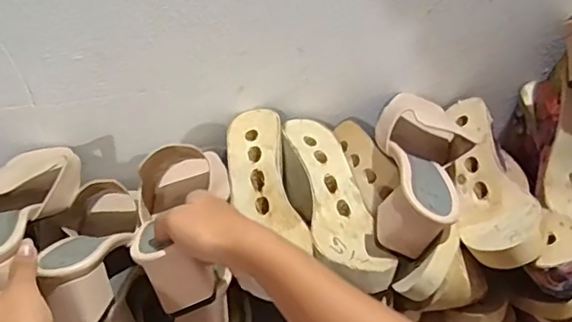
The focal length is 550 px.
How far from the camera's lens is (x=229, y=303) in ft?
1.778

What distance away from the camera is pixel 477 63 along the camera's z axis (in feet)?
2.165

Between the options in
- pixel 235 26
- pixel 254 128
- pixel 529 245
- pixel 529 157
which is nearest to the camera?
pixel 529 245

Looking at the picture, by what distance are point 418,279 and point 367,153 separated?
17.3 centimetres

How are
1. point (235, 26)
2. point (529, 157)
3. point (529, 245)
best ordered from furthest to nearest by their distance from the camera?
point (529, 157) > point (235, 26) > point (529, 245)

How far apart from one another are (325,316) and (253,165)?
0.865 ft

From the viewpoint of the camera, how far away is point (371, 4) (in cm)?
58.0

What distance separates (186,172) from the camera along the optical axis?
633 mm

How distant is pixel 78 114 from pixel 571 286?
53.2cm

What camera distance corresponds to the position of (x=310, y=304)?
36.0cm

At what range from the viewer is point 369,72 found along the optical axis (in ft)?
2.104

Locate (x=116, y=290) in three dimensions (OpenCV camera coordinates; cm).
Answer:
(-15.5, 11.9, 50.0)

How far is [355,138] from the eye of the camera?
62.9 centimetres

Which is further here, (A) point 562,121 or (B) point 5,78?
(A) point 562,121

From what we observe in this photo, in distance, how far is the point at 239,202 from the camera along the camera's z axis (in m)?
0.582

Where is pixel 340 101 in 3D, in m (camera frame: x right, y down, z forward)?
(0.063, -0.070, 0.652)

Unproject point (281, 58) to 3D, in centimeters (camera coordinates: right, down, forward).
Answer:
(-0.5, -11.1, 59.8)

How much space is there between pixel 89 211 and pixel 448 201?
1.302ft

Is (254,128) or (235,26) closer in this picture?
(235,26)

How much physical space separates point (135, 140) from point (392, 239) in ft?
1.056

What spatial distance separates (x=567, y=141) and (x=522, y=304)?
0.181m

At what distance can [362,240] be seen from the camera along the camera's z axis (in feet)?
1.820

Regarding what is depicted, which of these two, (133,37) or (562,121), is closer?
(133,37)
